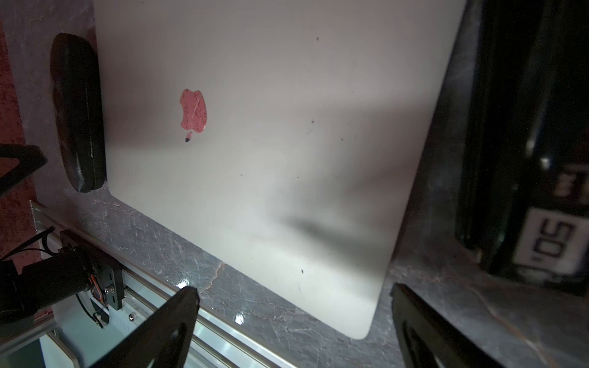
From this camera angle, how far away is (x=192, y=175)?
0.171 metres

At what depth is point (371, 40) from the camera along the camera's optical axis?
0.326 ft

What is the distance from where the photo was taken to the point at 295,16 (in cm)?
11.3

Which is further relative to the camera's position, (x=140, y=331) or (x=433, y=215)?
(x=433, y=215)

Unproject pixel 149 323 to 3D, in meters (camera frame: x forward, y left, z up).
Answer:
(0.070, 0.048, -0.046)

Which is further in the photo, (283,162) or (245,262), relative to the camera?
(245,262)

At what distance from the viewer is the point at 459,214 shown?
0.330 ft

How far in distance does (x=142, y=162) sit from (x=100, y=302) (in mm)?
284

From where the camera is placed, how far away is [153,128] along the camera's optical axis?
18.6cm

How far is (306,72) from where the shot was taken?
0.115 meters

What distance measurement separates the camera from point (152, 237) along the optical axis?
0.802ft

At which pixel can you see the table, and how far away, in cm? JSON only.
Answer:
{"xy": [270, 316], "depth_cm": 17.3}

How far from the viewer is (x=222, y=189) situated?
0.157 meters

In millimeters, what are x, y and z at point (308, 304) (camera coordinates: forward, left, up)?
(137, -12, -77)

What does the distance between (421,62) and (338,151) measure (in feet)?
0.169

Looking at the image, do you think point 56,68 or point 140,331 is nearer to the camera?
point 140,331

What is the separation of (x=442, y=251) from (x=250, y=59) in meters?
0.149

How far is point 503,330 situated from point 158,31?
0.281 metres
